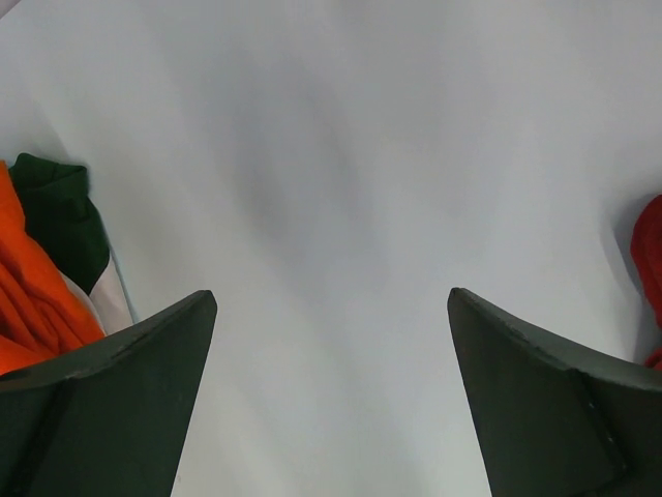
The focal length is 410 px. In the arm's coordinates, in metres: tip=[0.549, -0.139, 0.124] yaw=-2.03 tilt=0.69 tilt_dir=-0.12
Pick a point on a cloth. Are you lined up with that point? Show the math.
Cloth: at (63, 220)
Spot straight below the gripper: (377, 240)
Offset right in the image ≈ -0.217 m
Offset up in the image ≈ 0.010 m
Image right, in the arm's axes = (cos(yaw), sin(yaw)) = (cos(-2.03), sin(-2.03)) = (-0.443, -0.896)
Image up, in the arm's axes = (-sin(yaw), cos(yaw)) = (0.896, -0.443)
Move = offset right × image right + offset up × image up = -0.217 × (-0.443, -0.896) + 0.010 × (0.896, -0.443) = (0.105, 0.190) m
Target = tip + move = (0.549, -0.139) + (0.105, 0.190) = (0.654, 0.051) m
Length of the move = √(0.105² + 0.190²) = 0.217 m
Lined up (within 0.02 m)? 0.217 ≥ 0.02, so no
